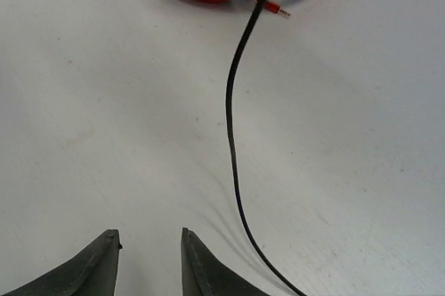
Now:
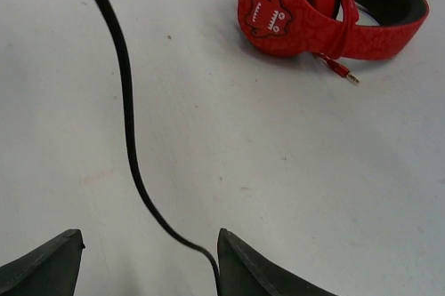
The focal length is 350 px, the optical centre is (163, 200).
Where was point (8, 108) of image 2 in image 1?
out of view
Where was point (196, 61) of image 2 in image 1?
[138, 16]
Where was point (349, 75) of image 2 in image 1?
[280, 10]
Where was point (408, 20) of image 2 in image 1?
out of view
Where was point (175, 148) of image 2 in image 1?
[146, 100]
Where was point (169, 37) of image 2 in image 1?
out of view
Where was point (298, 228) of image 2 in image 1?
[277, 148]
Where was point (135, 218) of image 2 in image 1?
[130, 169]
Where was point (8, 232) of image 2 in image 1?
[4, 210]
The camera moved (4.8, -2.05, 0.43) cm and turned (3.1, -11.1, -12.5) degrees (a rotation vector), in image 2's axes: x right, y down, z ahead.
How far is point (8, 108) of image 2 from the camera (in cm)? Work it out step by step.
Same point in image 1: out of view, so can't triangulate
Depth by eye: about 30.7 cm
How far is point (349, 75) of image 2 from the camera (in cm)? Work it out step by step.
Same point in image 1: (280, 10)
Lens distortion: small
Corrected for the turn = (280, 10) rotated by (-3.1, 11.1, 12.5) degrees = (398, 55)
Parallax in x = 398 - 349 = 49 px
Pixels from centre = 398 - 163 = 235 px
Depth = (focal length * move right - pixels from centre * move ahead) / parallax = (350 * 4.8 - 235 * 0.43) / 49 = (1680 - 101.05) / 49 = 1578.95 / 49 = 32.2 cm
